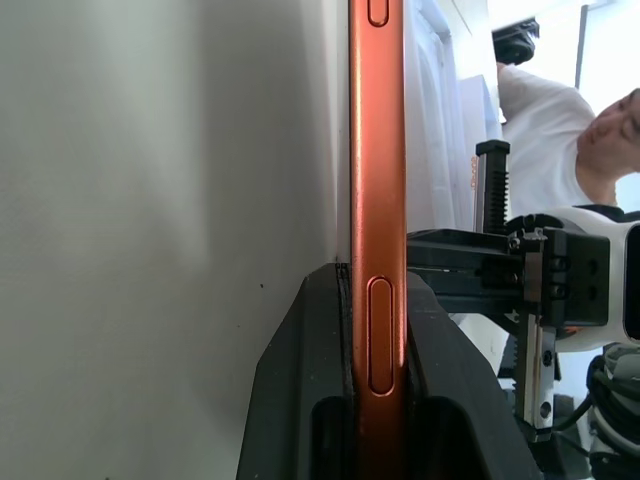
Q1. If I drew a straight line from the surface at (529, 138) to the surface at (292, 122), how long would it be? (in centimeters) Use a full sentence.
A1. Measured in 3D, the distance from the surface at (529, 138) to the surface at (292, 122) is 95.3 centimeters.

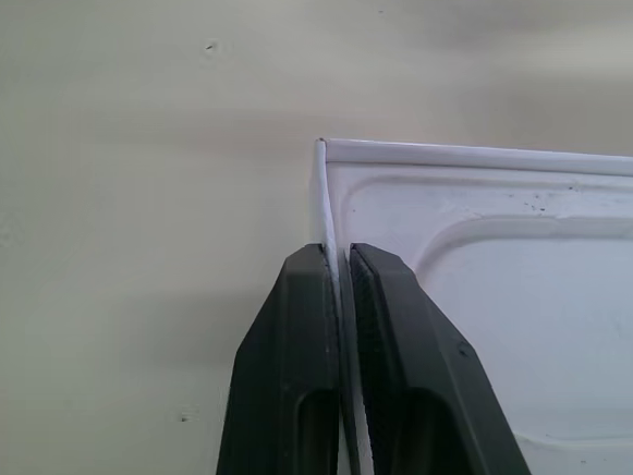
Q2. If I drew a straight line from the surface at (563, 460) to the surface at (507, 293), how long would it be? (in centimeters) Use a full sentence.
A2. Measured in 3D, the distance from the surface at (563, 460) to the surface at (507, 293) is 3.8 centimeters.

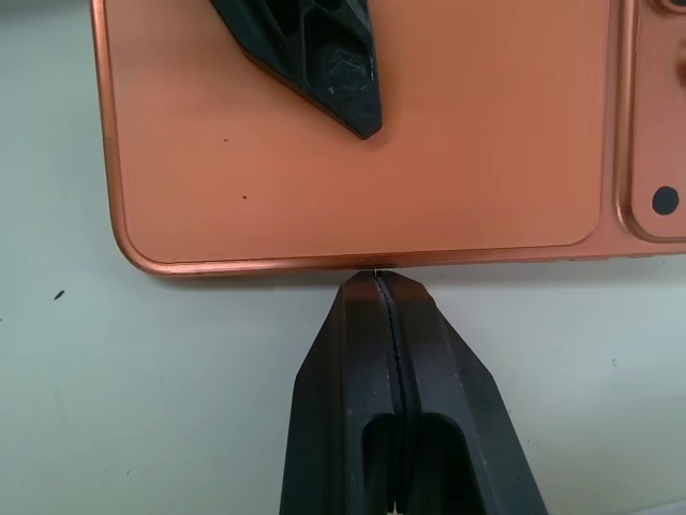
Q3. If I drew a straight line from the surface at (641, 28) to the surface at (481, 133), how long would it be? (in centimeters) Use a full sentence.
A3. Measured in 3D, the distance from the surface at (641, 28) to the surface at (481, 133) is 4.4 centimeters.

